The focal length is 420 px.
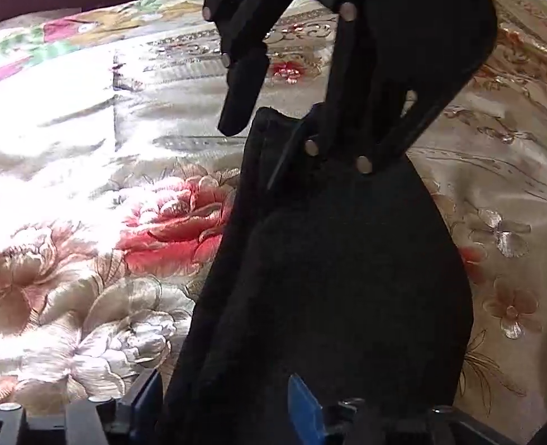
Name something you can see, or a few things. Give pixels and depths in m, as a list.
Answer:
- maroon headboard (8,0): 1.360 m

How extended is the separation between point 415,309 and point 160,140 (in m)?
0.24

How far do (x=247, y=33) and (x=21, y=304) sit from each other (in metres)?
0.20

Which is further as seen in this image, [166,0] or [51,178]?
[166,0]

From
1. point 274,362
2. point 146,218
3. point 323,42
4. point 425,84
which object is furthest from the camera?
point 323,42

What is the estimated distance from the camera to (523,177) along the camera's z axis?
1.003 feet

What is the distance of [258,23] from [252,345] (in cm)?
14.8

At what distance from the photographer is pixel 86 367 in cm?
18.6

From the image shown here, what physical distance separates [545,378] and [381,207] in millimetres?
133

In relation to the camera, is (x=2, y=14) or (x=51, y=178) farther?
(x=2, y=14)

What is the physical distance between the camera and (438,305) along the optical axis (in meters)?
0.19

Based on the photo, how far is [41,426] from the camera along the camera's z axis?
7.8 cm

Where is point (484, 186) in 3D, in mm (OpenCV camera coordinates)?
(159, -32, 288)

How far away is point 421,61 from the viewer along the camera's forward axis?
0.12 m

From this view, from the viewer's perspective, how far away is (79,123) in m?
0.37

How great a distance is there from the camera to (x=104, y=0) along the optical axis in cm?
156.1

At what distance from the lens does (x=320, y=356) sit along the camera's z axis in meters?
0.17

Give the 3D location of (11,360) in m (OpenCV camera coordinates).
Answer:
(-0.141, 0.071, 0.185)
